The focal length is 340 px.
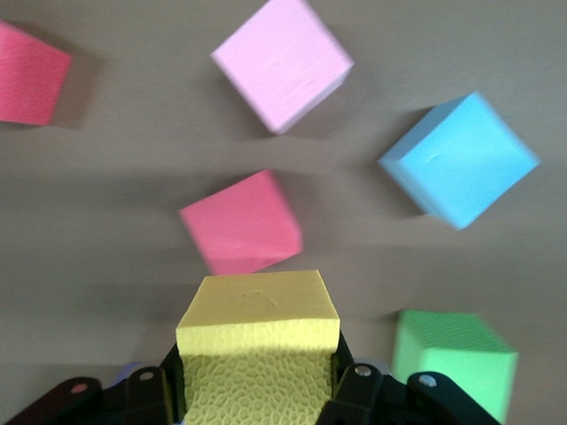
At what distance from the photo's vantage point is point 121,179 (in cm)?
28.3

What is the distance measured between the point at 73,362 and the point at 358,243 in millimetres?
285

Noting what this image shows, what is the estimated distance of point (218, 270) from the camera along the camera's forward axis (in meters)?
0.232

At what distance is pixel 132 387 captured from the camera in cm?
10.6

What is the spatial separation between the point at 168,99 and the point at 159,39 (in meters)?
0.045

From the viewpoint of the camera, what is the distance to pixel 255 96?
20.8 centimetres

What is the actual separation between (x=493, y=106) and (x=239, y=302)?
24.4cm

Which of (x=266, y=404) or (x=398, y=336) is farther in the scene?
(x=398, y=336)

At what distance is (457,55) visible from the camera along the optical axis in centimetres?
25.5

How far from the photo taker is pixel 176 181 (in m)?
0.281

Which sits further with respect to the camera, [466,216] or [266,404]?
[466,216]

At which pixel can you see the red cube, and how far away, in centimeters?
(242, 222), 22.5 centimeters

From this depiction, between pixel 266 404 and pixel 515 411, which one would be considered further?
pixel 515 411

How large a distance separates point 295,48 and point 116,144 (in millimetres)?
168

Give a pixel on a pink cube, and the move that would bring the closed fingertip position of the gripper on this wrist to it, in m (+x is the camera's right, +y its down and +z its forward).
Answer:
(281, 60), offset (0.008, -0.151, 0.040)

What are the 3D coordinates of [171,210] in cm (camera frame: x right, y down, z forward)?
(-9.5, -0.3, 28.5)

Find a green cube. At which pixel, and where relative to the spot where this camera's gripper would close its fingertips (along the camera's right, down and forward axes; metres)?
[452, 359], offset (0.125, 0.040, 0.070)

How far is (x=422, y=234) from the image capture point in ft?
0.917

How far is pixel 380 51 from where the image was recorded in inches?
10.12

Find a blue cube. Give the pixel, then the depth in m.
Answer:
(460,159), 0.216 m

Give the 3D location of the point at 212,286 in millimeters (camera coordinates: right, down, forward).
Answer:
(-35, 34, 163)
